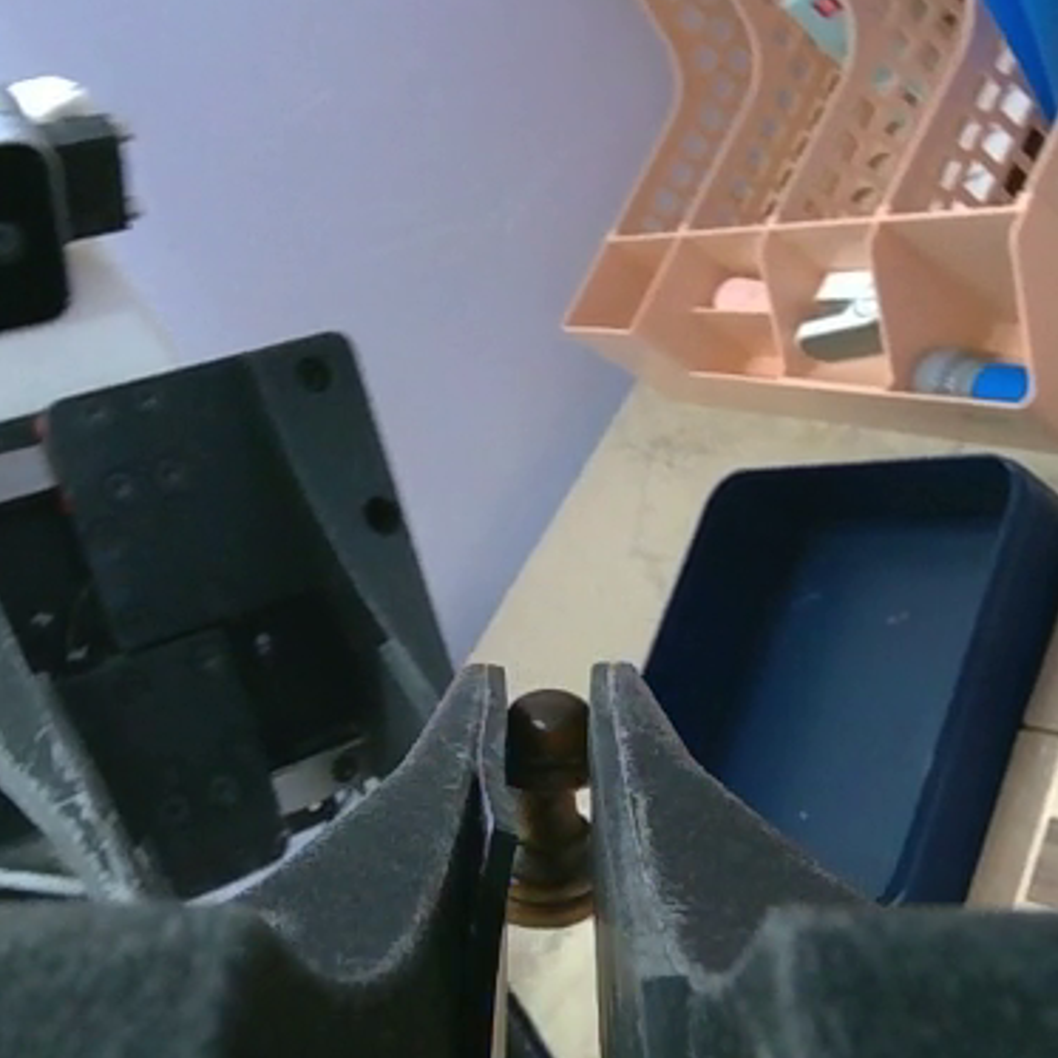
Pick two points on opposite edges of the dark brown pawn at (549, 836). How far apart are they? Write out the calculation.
True size ≈ 2.5 cm
Opposite edges: (547, 690), (551, 928)
Apparent size = sqrt((551 - 547)^2 + (928 - 690)^2) = 238 px
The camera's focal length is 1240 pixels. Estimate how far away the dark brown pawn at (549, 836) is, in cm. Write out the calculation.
Depth = focal length * true size / apparent size = 1240 * 2.5 / 238 = 13.0 cm
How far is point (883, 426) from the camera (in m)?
0.607
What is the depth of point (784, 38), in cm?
68.2
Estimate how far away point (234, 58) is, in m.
0.696
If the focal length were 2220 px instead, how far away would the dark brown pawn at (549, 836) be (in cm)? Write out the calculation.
Depth = focal length * true size / apparent size = 2220 * 2.5 / 238 = 23.3 cm
